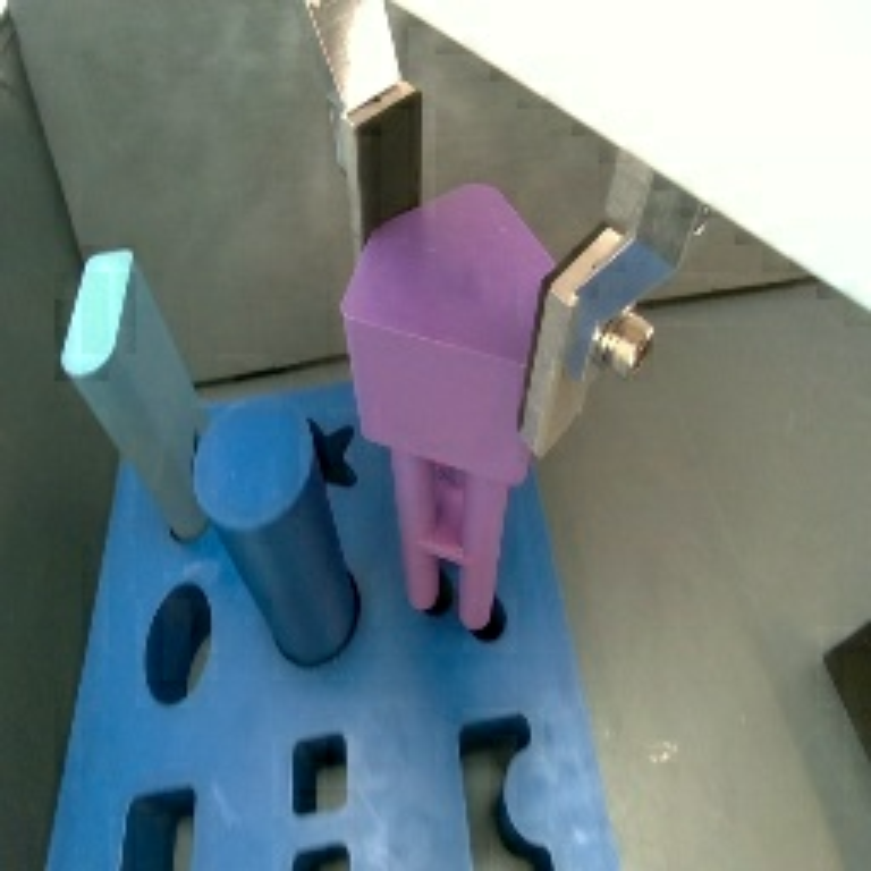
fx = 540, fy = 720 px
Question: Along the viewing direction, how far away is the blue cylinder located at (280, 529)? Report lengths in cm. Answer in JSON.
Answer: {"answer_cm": 17}

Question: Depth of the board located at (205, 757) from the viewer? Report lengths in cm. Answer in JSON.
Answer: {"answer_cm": 23}

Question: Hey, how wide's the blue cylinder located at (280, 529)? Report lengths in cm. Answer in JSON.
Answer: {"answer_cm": 4}

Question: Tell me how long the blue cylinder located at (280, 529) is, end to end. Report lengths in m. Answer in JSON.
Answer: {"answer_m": 0.10}

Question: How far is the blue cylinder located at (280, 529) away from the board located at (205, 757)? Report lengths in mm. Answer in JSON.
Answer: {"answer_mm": 114}

